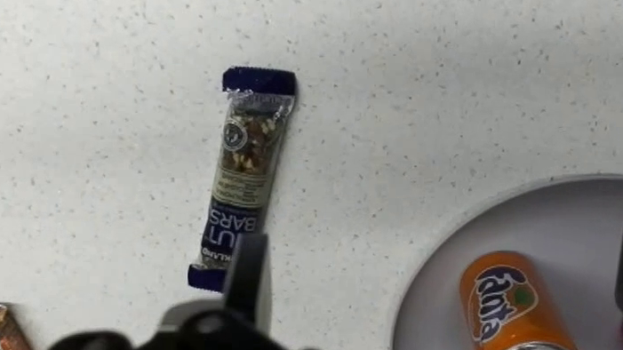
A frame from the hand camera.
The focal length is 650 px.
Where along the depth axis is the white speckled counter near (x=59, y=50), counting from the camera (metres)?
0.406 m.

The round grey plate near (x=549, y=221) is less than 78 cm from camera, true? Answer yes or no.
Yes.

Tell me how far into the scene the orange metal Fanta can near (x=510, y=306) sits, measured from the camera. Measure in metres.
0.386 m.

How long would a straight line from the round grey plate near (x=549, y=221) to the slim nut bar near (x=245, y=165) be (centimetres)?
20.7 cm.

